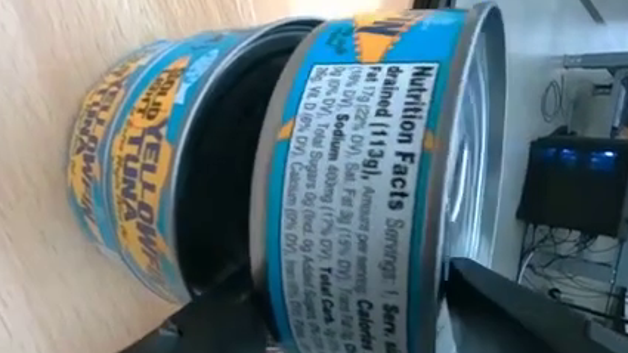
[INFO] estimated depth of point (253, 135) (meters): 0.109
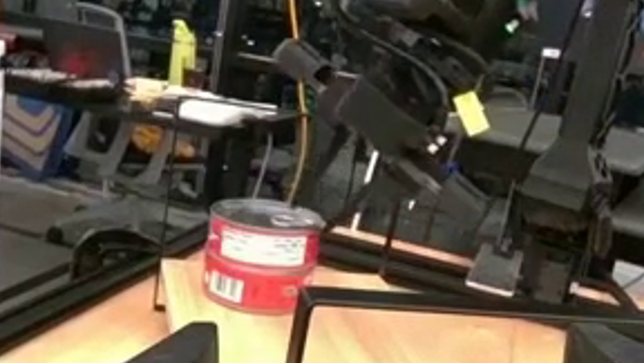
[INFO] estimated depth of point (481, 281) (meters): 0.758
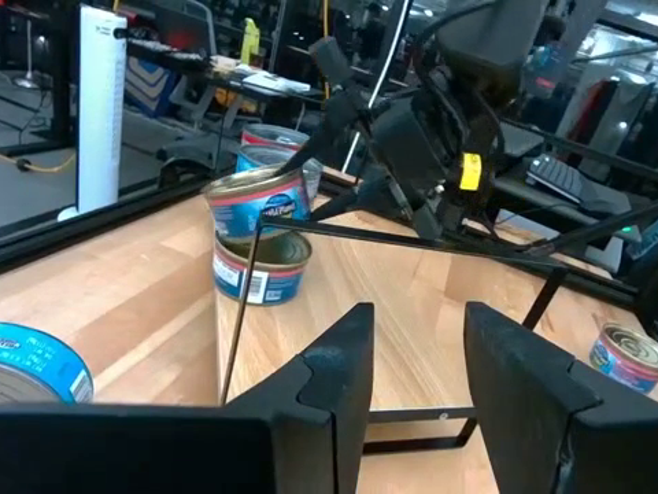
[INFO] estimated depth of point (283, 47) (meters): 3.111
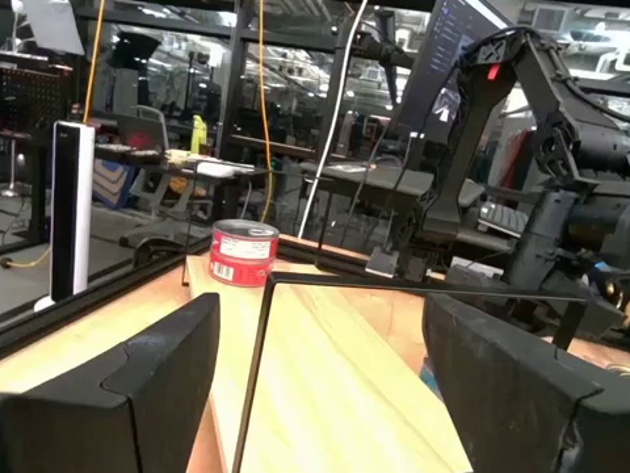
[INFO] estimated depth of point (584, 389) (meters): 0.064
